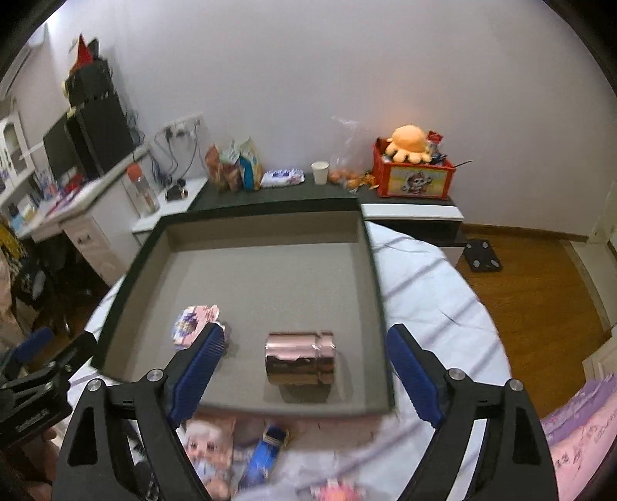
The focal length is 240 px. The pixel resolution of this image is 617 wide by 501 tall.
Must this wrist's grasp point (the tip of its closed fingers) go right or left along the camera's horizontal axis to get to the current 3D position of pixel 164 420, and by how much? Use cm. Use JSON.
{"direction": "left", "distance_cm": 4.2}

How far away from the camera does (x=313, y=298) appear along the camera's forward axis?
251 millimetres

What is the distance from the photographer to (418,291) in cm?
24.2

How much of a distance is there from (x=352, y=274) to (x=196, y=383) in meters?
0.21

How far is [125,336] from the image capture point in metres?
0.21

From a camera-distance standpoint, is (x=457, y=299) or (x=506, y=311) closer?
(x=457, y=299)

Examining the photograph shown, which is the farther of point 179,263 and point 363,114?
point 363,114

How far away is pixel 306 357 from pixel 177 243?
275 millimetres

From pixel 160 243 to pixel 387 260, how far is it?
307 mm

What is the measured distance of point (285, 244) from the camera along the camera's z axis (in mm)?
309

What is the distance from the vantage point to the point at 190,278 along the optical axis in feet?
0.94

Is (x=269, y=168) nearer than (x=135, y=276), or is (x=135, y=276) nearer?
(x=135, y=276)

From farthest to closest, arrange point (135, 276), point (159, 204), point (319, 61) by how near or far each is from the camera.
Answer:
point (159, 204) → point (319, 61) → point (135, 276)

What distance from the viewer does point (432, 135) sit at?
2.762 ft

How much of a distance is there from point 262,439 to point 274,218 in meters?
0.25

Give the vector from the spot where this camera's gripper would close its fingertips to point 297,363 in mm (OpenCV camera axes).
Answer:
(-6, 32, 25)

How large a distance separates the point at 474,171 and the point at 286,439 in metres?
1.40

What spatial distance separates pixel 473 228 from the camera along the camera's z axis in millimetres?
1241

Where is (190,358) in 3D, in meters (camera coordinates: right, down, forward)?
(-0.044, 0.037, 0.081)

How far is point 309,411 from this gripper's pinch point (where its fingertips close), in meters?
0.10

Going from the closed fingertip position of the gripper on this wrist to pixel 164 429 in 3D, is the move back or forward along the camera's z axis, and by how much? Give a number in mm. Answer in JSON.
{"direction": "back", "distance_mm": 83}

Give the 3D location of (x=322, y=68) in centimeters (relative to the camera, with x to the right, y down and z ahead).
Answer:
(7.4, -78.9, 71.6)

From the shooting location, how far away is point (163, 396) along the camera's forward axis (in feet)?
0.20

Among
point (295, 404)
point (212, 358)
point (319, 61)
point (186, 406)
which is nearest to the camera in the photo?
point (186, 406)

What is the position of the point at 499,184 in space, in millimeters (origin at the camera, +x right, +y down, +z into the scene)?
(1148, -472, 986)

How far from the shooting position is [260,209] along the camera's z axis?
0.29m

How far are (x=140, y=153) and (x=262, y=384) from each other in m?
1.27
